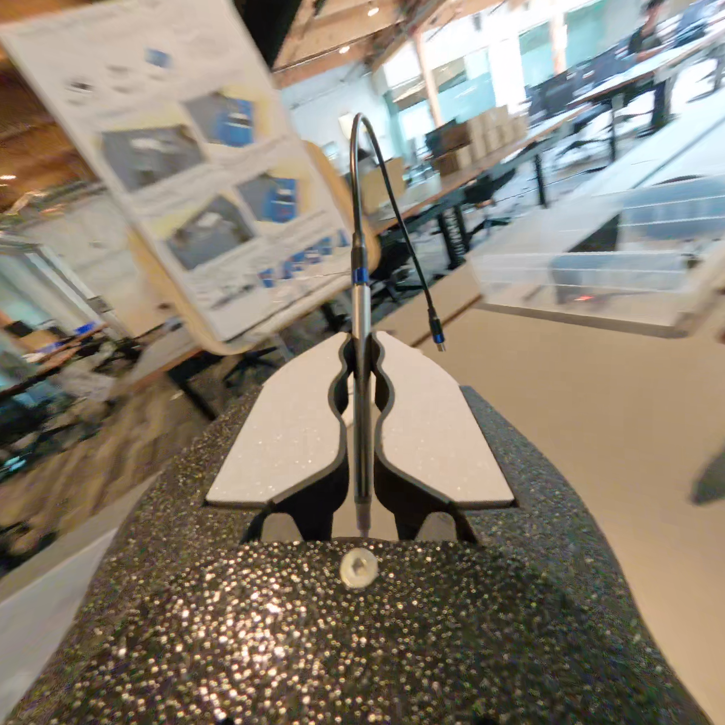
Of the point at (14, 480) and the point at (540, 272), which lies nearer to the camera?
A) the point at (14, 480) B) the point at (540, 272)
Answer:
B
How do the point at (188, 482) and the point at (717, 20) compare, which is closer to the camera?
A) the point at (188, 482) B) the point at (717, 20)
Answer:
A
What distance separates the point at (212, 433) from the camera?
A) 5 cm B) 3 cm C) 8 cm
Answer:
C
Distance of the point at (534, 328) from the lens?
A) 47 cm B) 10 cm C) 22 cm
Answer:
A
